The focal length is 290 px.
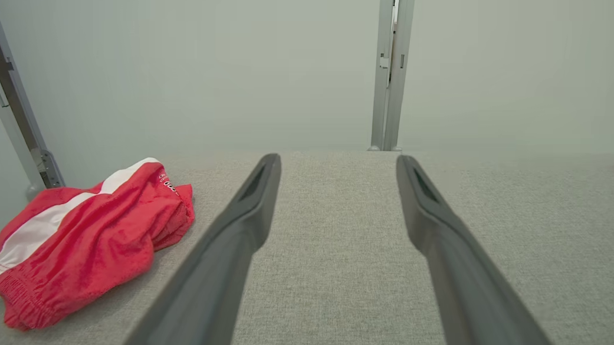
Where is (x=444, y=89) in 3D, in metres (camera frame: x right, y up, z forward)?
(0.377, 0.227, 0.747)

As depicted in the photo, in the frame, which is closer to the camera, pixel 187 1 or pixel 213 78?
pixel 187 1

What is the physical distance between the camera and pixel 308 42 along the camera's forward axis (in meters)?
0.71

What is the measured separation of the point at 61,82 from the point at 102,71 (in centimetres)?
13.3

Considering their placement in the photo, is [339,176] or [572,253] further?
[339,176]

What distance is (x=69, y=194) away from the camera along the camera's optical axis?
33.5cm

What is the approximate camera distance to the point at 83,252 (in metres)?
0.26

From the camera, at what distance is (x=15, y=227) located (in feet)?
0.92

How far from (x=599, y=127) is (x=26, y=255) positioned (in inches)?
49.66

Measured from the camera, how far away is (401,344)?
0.22 metres

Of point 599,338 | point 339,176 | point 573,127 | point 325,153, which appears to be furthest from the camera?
point 573,127

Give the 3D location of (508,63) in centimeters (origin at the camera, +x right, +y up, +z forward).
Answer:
(53.5, 28.9, 69.9)

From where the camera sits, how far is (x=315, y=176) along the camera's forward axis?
43.5 cm

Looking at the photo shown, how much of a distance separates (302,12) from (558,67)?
0.70 m

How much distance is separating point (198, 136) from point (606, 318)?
2.913 ft

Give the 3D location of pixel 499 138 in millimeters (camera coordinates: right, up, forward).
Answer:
(575, 99, 809)

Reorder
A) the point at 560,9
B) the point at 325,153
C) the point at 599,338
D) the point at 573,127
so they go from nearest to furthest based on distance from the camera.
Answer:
the point at 599,338, the point at 325,153, the point at 560,9, the point at 573,127

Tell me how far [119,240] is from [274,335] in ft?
0.54

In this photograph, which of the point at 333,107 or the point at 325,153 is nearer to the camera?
the point at 325,153

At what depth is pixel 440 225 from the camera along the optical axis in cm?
7.7

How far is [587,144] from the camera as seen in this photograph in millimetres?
802

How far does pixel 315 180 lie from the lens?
42.1 cm

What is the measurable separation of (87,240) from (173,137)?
2.156ft
